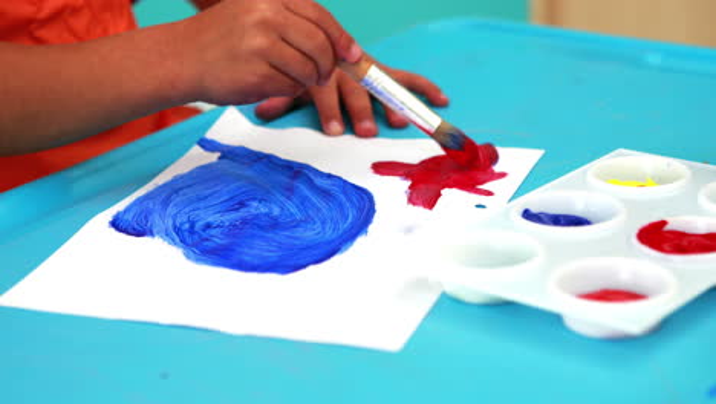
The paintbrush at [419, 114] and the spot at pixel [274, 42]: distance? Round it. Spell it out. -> Nine centimetres.
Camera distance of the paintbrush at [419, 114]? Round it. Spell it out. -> Seventy centimetres.
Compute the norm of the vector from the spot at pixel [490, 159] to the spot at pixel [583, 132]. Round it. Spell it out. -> Seven centimetres.
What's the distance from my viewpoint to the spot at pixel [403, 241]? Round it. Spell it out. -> Sixty-two centimetres.
